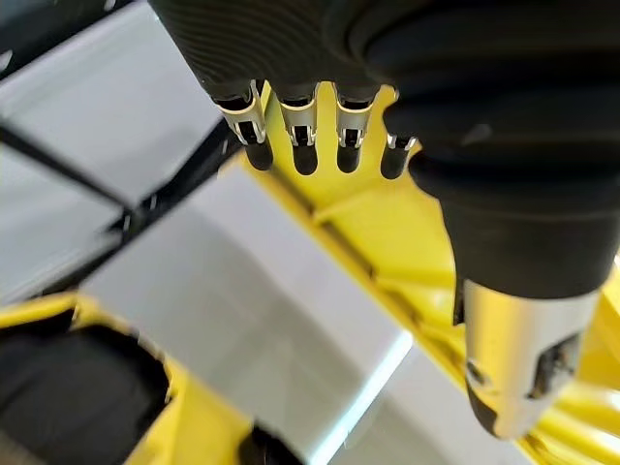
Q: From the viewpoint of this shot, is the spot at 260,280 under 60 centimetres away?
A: nope
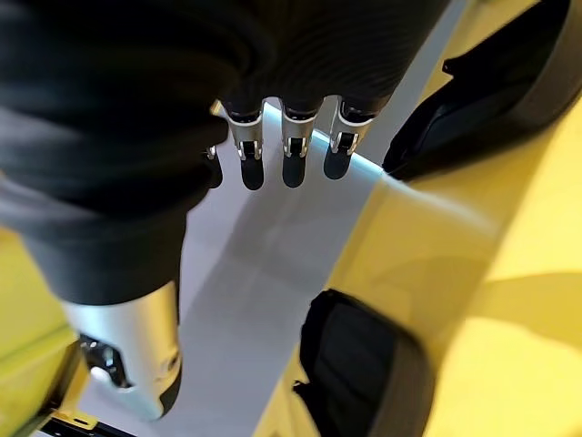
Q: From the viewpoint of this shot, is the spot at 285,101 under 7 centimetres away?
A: nope
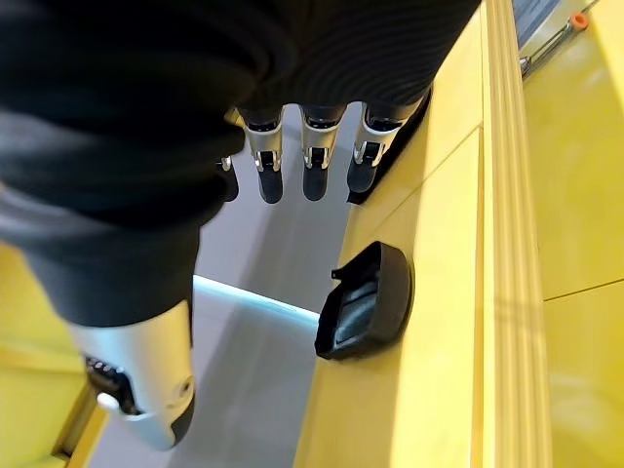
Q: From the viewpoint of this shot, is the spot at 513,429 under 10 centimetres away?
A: nope
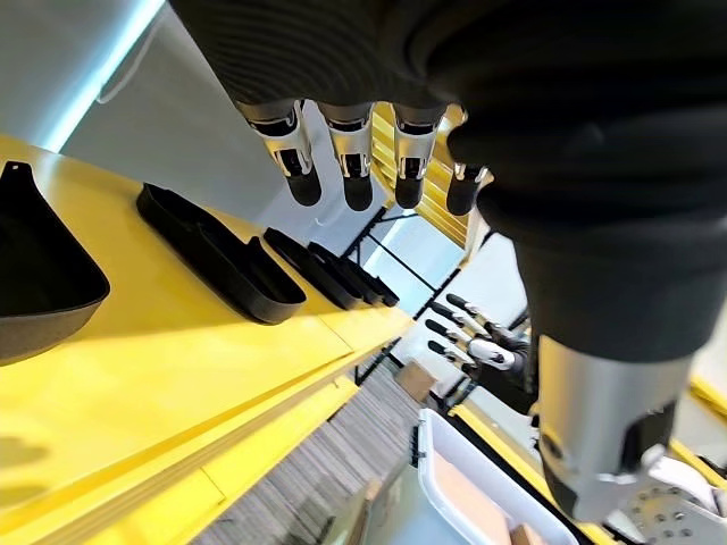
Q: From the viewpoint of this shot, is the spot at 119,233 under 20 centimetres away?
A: nope
